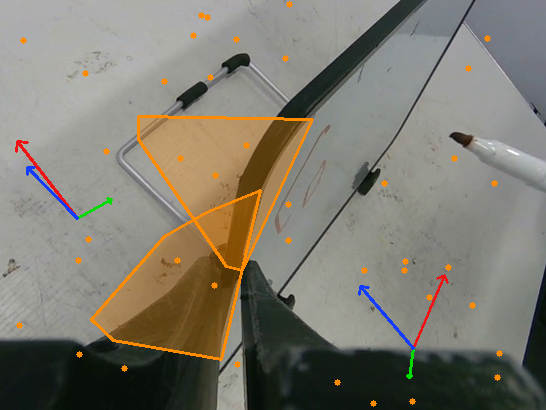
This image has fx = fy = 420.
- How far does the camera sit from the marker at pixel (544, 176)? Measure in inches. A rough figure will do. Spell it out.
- Six inches
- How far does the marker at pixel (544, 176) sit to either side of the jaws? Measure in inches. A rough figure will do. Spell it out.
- Four inches to the right
